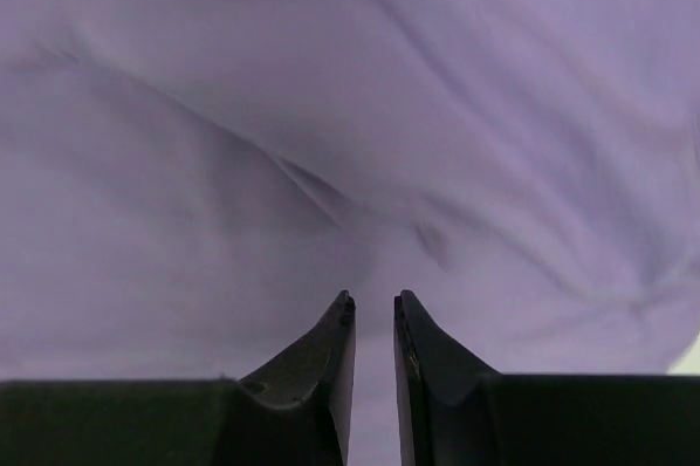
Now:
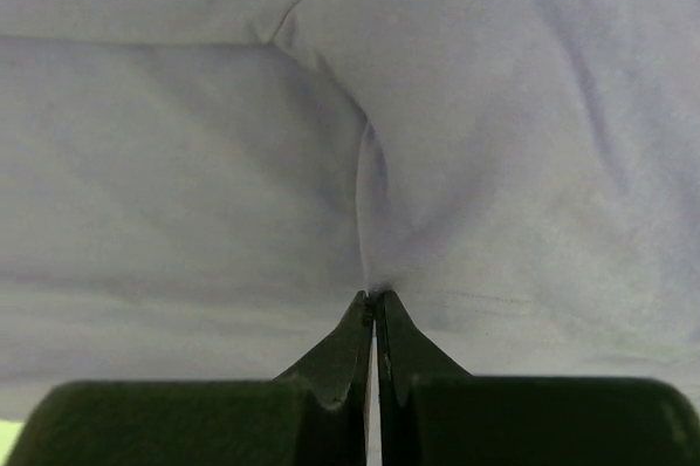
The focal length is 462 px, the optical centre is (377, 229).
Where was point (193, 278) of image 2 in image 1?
[72, 327]
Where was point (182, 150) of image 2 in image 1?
[14, 190]
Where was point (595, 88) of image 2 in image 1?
[416, 37]
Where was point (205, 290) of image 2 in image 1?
[89, 339]
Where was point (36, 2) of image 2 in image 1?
out of view
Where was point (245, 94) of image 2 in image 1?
[60, 116]
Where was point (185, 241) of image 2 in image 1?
[51, 289]
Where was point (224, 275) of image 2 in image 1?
[104, 318]
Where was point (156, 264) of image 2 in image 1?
[27, 319]
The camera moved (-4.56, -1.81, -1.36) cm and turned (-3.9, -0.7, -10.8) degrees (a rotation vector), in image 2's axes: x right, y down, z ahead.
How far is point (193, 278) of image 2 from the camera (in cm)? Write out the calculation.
Match in image 1: (72, 327)
Lens distortion: small
Without the rotation = (72, 327) rotated by (3.9, 0.7, 10.8) degrees = (73, 237)
Shift in x = 73 − 193 = -120 px
Pixels from centre = 73 − 377 = -304 px
Depth = (focal length × move right − pixels from centre × move ahead) / shift = (462 × (-4.56) − (-304) × (-1.36)) / (-120) = (-2106.72 − 413.44) / (-120) = -2520.16 / (-120) = 21.0 cm
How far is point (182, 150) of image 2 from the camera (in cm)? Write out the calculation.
Match in image 1: (14, 190)
Lens distortion: small
Without the rotation = (14, 190) rotated by (3.9, 0.7, 10.8) degrees = (35, 91)
Shift in x = 35 − 182 = -147 px
Pixels from centre = 35 − 377 = -342 px
Depth = (focal length × move right − pixels from centre × move ahead) / shift = (462 × (-4.56) − (-342) × (-1.36)) / (-147) = (-2106.72 − 465.12) / (-147) = -2571.84 / (-147) = 17.5 cm
